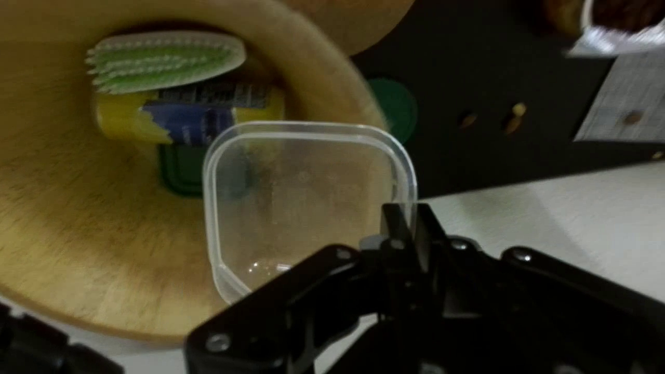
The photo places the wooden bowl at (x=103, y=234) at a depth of 13.5 inches.
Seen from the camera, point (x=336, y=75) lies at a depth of 8.1 inches.
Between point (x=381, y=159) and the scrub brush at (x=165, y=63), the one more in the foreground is point (x=381, y=159).
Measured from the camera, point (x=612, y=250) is 15.4 inches away.
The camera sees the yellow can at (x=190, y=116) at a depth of 11.8 inches.
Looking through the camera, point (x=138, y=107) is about 11.6 inches away.
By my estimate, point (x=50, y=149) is 11.9 inches from the camera.
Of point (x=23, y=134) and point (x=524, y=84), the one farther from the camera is point (x=524, y=84).
